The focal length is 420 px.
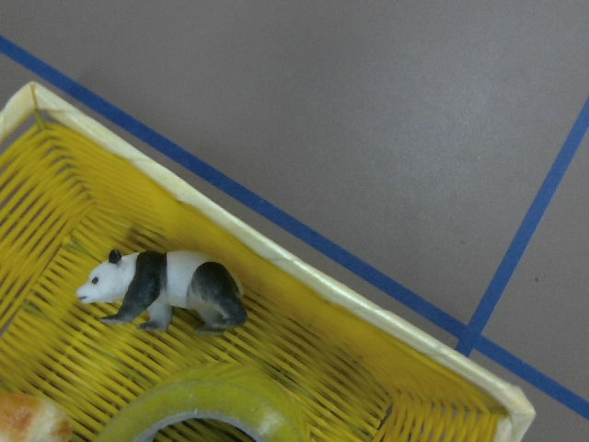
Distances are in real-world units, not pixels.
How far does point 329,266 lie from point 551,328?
0.498 ft

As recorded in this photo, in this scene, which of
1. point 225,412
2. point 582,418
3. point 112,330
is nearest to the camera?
point 225,412

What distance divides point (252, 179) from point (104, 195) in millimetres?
90

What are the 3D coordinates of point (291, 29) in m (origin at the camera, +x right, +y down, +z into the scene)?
(-0.002, -0.134, 0.300)

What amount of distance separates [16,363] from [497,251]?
304 mm

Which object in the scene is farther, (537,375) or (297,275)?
(537,375)

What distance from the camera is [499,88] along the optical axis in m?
0.304

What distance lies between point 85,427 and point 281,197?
176 mm

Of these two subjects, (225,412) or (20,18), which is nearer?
(225,412)

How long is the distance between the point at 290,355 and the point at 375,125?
0.530 feet

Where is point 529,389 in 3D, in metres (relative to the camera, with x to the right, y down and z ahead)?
(0.150, 0.109, 0.270)

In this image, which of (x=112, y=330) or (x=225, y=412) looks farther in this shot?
(x=112, y=330)

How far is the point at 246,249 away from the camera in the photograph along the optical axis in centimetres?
20.7

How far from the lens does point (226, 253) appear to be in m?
0.226

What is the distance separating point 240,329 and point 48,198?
13.0cm

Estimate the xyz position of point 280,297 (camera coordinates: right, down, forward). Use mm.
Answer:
(-8, 44, 236)

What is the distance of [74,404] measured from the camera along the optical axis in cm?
24.0

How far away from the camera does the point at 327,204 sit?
281mm

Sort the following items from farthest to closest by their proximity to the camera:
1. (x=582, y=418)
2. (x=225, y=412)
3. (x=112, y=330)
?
1. (x=582, y=418)
2. (x=112, y=330)
3. (x=225, y=412)

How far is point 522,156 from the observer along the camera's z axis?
0.296 metres

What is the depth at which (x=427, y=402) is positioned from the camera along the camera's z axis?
227 mm

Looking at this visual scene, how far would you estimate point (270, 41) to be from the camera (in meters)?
0.297

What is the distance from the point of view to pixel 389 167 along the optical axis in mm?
288
